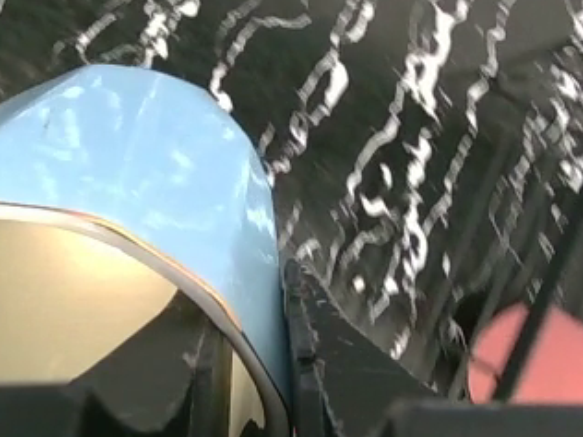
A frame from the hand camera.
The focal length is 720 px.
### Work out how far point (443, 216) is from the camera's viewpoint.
45.4 centimeters

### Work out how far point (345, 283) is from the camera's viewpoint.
43.9 centimeters

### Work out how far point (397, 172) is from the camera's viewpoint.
44.3 centimeters

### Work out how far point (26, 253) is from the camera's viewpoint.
15.7 centimeters

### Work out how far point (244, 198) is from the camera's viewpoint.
13.6 centimeters

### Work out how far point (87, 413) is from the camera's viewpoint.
3.9 centimeters

